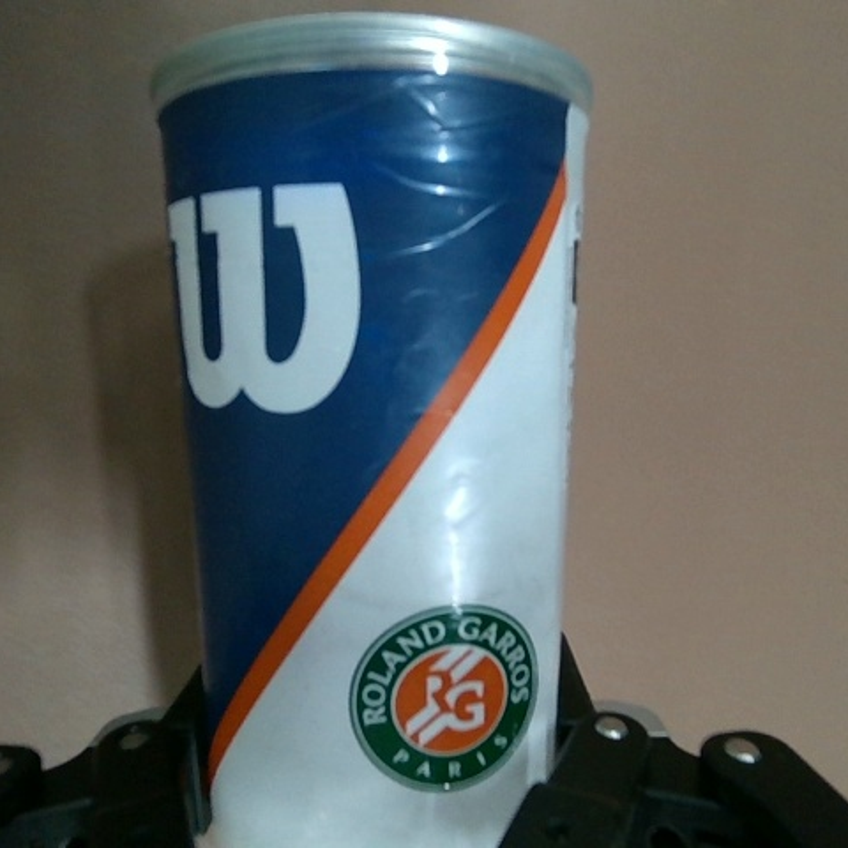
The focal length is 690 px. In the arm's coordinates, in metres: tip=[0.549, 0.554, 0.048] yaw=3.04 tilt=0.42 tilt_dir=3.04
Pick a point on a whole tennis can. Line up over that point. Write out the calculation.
Whole tennis can: pixel (377, 168)
Going straight down, the gripper lands at: (331, 600)
Gap right in the image ≈ -0.024 m (as if seen from straight overhead; perspective puts the point's pixel right of the landing spot)
Gap up in the image ≈ 0.101 m
Image right, in the arm's axes = (cos(yaw), sin(yaw)) = (cos(3.04), sin(3.04)) = (-0.995, 0.101)
Image up, in the arm's axes = (-sin(yaw), cos(yaw)) = (-0.101, -0.995)
Move = gap right × image right + gap up × image up = -0.024 × (-0.995, 0.101) + 0.101 × (-0.101, -0.995) = (0.014, -0.103) m
Target = tip + move = (0.549, 0.554) + (0.014, -0.103) = (0.563, 0.451) m
Length of the move = √(0.014² + (-0.103)²) = 0.104 m
Lined up already (within 0.02 m)? 0.104 ≥ 0.02, so no
